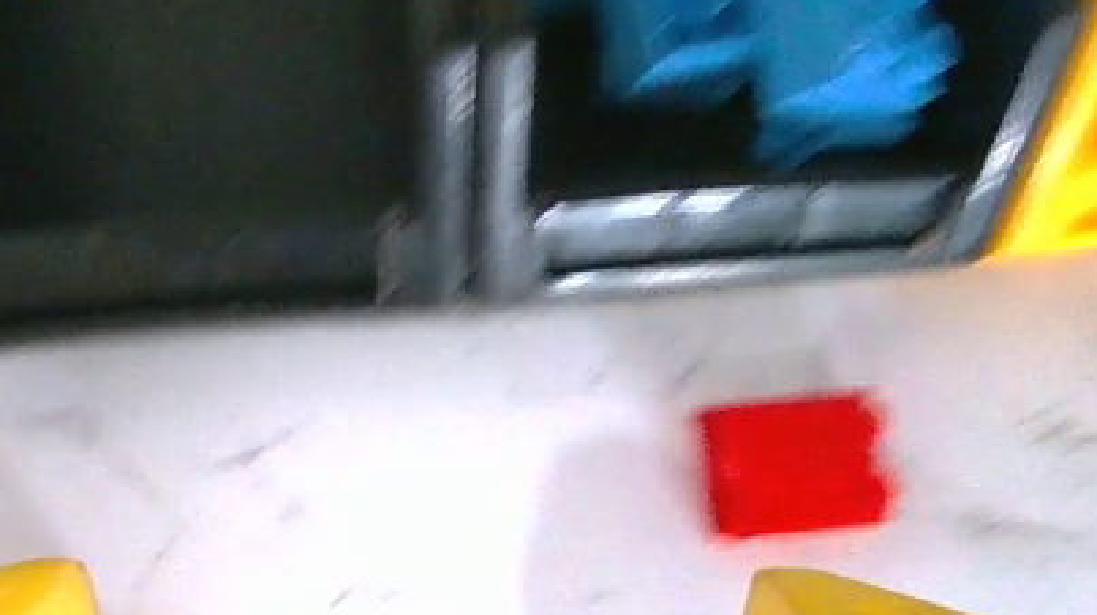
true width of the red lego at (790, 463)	3.9 centimetres
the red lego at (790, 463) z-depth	24.4 centimetres
